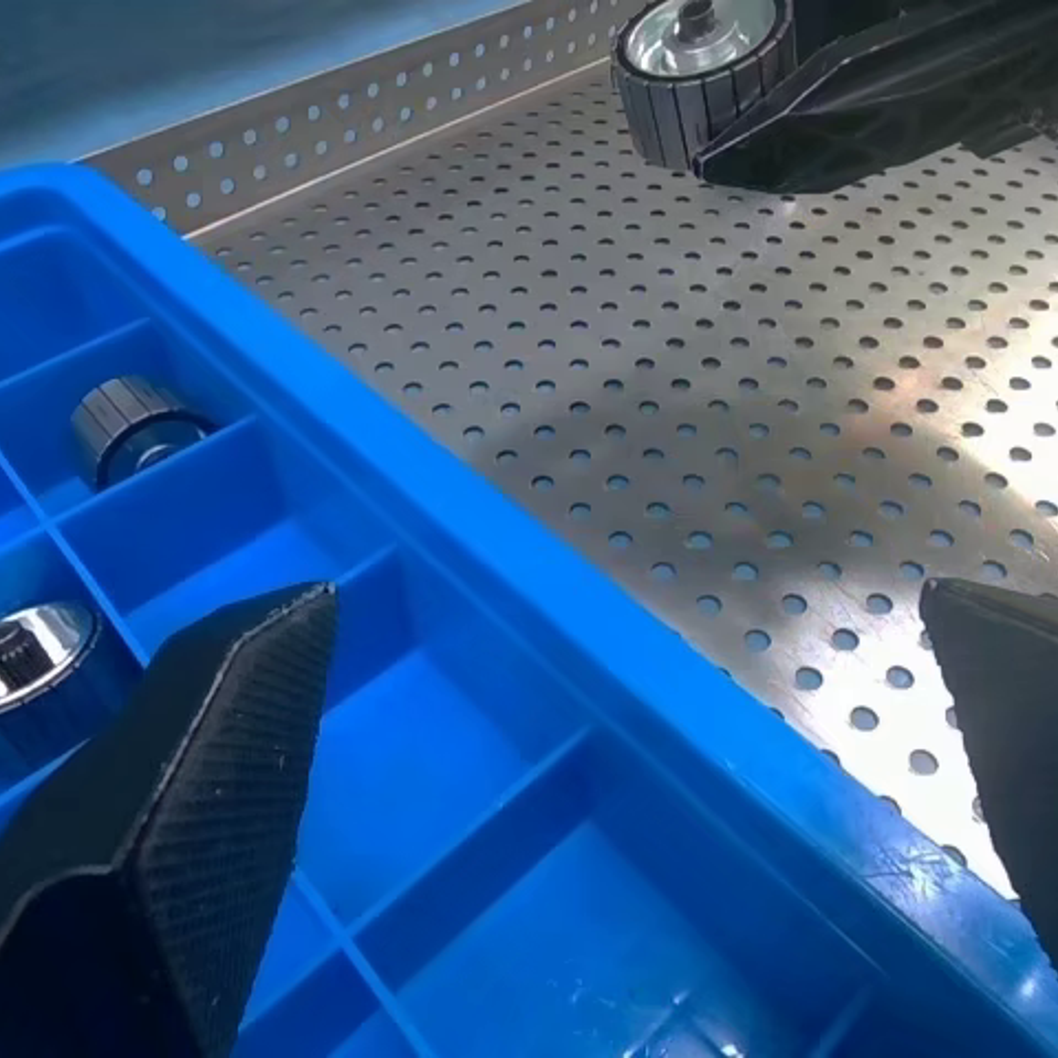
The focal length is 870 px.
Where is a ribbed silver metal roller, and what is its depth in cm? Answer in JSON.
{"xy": [697, 60], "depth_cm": 16.7}
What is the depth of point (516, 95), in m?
0.425
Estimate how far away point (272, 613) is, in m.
0.086
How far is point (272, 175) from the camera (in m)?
0.365
